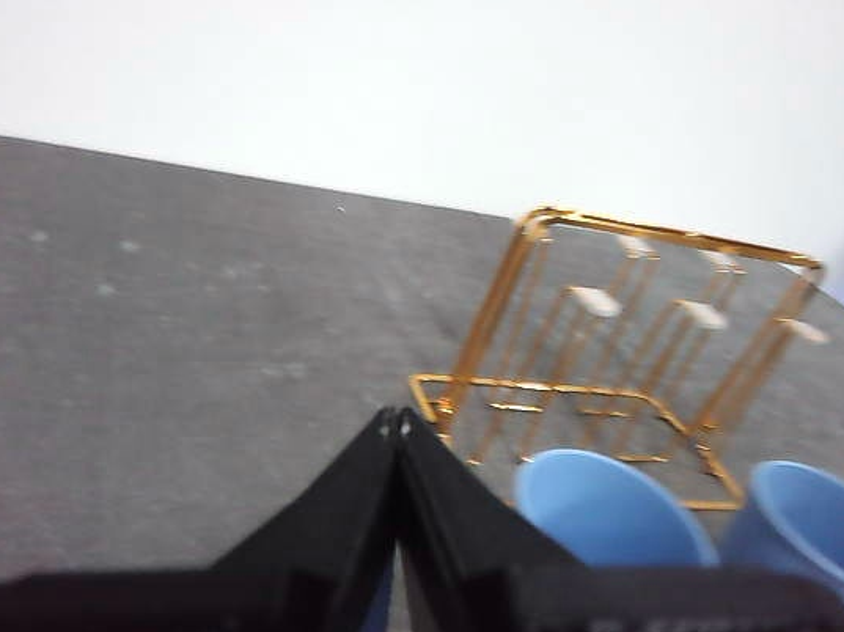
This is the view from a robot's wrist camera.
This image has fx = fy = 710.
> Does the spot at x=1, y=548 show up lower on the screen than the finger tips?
Yes.
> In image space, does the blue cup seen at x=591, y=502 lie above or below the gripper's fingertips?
The blue cup seen at x=591, y=502 appears below the gripper's fingertips in the picture.
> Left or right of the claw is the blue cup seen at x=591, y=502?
Right, as far as I can tell.
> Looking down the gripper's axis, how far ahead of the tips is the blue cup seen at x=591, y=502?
The blue cup seen at x=591, y=502: 160 millimetres.
